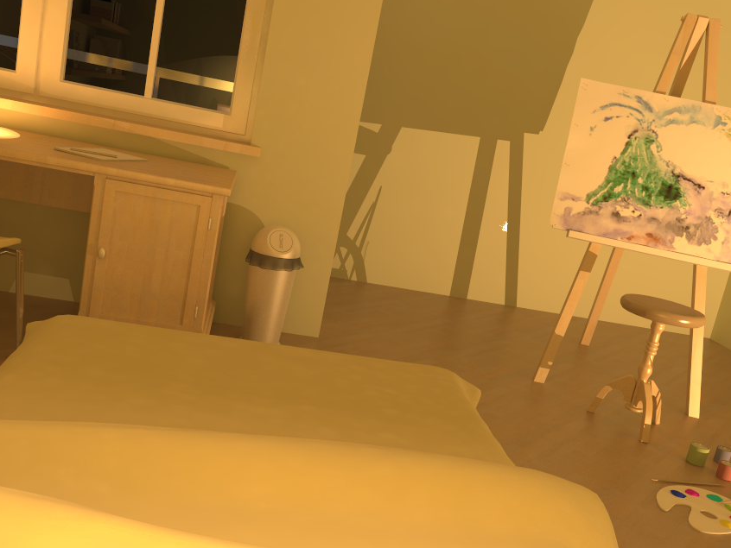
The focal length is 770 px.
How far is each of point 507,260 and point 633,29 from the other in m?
1.69

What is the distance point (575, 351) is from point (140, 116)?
2664mm

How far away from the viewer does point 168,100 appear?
11.5 feet

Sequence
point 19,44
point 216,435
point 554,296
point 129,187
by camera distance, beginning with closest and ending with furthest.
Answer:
point 216,435
point 129,187
point 19,44
point 554,296

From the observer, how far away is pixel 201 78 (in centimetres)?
349

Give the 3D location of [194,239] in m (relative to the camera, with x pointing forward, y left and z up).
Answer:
(2.82, 0.62, 0.13)

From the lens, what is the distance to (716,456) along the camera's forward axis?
10.0 ft

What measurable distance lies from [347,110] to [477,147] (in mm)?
1738

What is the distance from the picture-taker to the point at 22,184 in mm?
3282

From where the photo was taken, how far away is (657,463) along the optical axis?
293 centimetres

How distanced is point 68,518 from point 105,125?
261 centimetres

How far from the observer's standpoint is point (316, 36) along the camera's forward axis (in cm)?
337

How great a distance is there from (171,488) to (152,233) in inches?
66.9

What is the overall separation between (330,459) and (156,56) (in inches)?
103

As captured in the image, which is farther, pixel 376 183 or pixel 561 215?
pixel 376 183

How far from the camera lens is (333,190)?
139 inches

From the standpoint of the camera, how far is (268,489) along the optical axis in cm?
127

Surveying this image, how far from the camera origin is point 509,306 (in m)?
5.24

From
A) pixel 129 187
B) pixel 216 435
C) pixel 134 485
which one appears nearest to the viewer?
pixel 134 485

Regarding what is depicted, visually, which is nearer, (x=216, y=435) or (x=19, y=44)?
(x=216, y=435)

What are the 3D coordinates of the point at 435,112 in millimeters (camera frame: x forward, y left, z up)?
(4908, -446, 1032)

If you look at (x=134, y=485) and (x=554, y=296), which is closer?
(x=134, y=485)

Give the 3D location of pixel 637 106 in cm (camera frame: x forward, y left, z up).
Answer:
(359, -128, 79)
